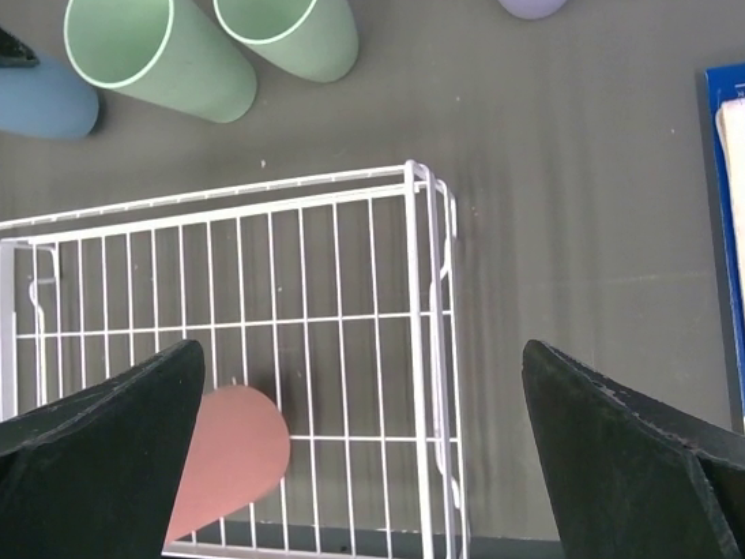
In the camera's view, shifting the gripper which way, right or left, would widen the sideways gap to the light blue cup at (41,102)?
right

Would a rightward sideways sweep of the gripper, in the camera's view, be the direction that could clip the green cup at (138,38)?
no

